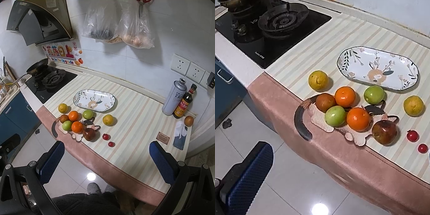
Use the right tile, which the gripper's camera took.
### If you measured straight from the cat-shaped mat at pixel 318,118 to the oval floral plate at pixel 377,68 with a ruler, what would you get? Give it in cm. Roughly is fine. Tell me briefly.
About 26 cm.

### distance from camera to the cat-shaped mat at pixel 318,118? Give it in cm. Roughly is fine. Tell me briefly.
Maybe 56 cm.

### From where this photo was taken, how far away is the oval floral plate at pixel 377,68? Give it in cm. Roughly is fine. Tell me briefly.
I'd say 62 cm.

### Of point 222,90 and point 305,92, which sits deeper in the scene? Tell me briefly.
Point 222,90, I'd say.

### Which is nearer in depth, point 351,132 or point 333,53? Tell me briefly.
I'd say point 351,132.

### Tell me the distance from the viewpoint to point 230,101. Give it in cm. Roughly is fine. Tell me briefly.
Somewhere near 151 cm.

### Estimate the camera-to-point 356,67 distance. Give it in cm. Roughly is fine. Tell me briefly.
It's 63 cm away.

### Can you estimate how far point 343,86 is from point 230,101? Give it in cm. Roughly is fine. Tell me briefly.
Approximately 125 cm.

